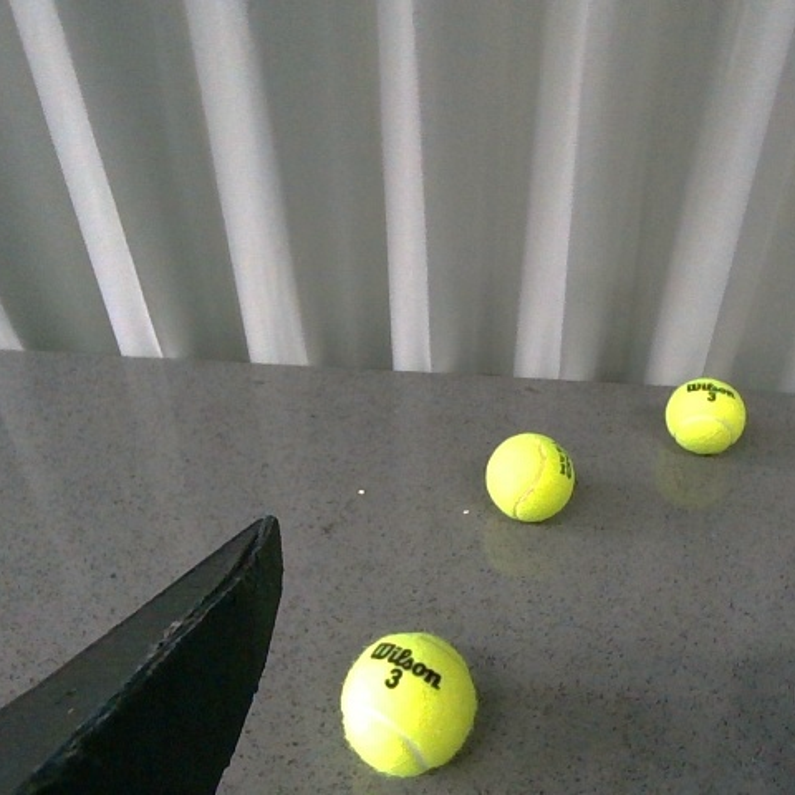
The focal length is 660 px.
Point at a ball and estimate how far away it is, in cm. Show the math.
Pixel: (408, 699)
Endpoints: (342, 704), (476, 704)
Span in the image = 476 - 342 = 134 px
Physical span ≈ 6.7 cm
Depth = focal length · physical span / span in the image = 660 · 6.7 / 134 = 33.0 cm
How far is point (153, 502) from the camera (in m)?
0.51
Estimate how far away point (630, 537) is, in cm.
50.6
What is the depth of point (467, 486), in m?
0.55
